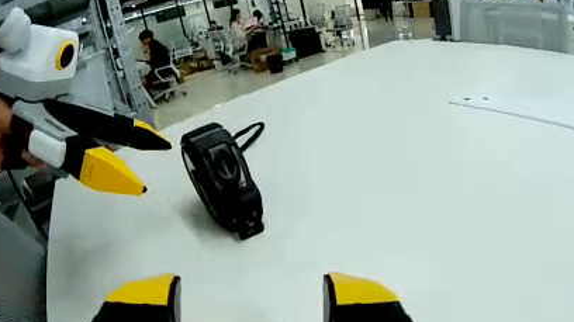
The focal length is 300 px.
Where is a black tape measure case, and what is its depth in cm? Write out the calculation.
Position in the image: (213, 155)
Edge pixels: (198, 128), (251, 235)
Apparent span = √((251 - 198)² + (235 - 128)²) = 119 px
True span ≈ 10.7 cm
Distance = focal length × true span / apparent span = 300 × 10.7 / 119 = 27.0 cm
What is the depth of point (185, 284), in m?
0.21
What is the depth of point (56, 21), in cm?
120.4
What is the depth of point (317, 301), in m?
0.17
